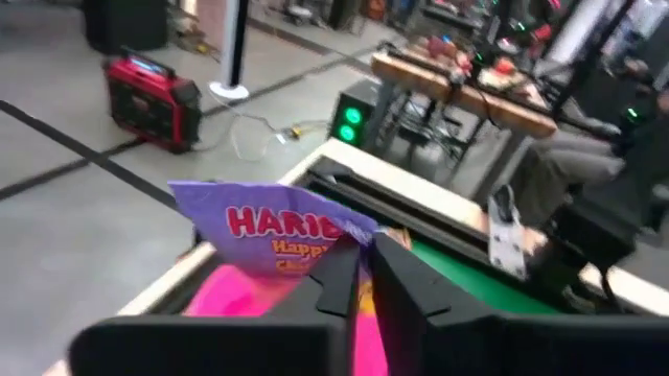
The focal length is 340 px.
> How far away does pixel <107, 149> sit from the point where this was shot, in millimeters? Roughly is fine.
1807 millimeters
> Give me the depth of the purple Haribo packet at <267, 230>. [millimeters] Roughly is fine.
108 millimeters
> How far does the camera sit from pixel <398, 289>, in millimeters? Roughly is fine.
72 millimeters
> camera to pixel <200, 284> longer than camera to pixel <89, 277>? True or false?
False
